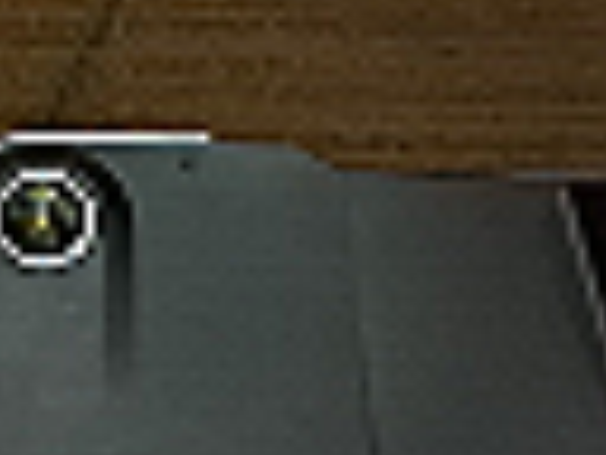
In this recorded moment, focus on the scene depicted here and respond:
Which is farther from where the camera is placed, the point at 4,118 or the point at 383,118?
the point at 383,118

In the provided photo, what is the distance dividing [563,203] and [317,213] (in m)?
0.18

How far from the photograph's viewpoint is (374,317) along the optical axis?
503mm

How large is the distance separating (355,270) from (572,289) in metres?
0.15

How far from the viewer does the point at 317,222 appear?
1.620 ft

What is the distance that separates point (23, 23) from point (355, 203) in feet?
1.34

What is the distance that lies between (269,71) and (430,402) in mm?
431

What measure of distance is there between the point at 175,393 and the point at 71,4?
19.04 inches

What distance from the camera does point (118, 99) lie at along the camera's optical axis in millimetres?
776

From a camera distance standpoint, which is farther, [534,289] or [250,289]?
[534,289]

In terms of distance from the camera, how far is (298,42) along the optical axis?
0.85 meters

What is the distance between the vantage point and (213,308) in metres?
0.46

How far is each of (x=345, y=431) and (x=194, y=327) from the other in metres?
0.10

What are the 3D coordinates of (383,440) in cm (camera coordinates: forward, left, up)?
(47.2, -4.3, -11.7)

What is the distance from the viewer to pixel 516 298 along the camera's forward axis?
545mm

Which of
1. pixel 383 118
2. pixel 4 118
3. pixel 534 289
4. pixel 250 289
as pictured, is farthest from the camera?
pixel 383 118

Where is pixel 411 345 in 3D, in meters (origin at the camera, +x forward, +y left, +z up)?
(0.504, -0.062, -0.069)

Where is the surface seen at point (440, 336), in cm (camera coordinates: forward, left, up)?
(51.5, -8.0, -6.5)

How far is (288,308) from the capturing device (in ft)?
1.53

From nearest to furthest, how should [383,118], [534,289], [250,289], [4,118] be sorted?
[250,289] < [534,289] < [4,118] < [383,118]

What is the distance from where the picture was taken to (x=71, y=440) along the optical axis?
40.9cm

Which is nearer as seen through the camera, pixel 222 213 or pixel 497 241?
pixel 222 213

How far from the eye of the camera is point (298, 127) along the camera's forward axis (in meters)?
0.82
